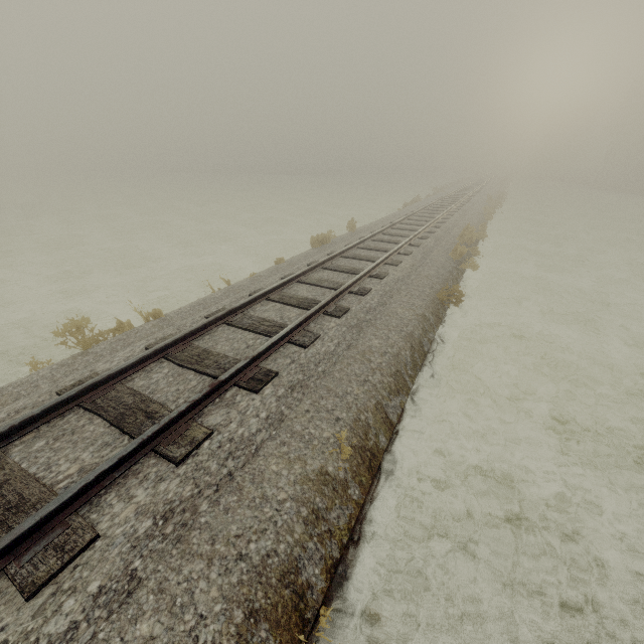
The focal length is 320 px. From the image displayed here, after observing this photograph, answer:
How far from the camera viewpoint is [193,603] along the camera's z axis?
2631mm

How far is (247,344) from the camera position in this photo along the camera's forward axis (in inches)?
233

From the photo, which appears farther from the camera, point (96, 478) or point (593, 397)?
point (593, 397)

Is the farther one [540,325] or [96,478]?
[540,325]

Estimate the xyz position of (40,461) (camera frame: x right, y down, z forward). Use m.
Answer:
(-3.19, 1.58, 3.65)

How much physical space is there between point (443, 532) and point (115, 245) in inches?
747

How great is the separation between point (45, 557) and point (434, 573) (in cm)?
389

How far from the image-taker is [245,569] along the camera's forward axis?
2865 millimetres

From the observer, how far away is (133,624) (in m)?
2.51

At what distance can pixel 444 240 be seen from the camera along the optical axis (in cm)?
1407

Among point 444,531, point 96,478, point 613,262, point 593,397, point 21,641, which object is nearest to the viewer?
point 21,641

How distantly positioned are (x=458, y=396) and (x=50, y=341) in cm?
984

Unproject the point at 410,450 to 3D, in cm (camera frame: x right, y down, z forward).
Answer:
(141, 205, 514)

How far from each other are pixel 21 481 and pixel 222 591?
8.08ft

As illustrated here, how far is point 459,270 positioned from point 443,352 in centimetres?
517

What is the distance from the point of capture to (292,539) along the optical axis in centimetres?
318

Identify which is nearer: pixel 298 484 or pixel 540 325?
pixel 298 484

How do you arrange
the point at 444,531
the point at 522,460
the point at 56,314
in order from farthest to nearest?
the point at 56,314 → the point at 522,460 → the point at 444,531

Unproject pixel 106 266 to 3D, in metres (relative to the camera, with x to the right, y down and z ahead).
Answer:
(-9.21, -2.38, 13.74)

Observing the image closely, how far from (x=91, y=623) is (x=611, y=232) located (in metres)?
29.5

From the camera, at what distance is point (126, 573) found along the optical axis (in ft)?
9.03

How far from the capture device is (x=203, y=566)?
9.43 ft
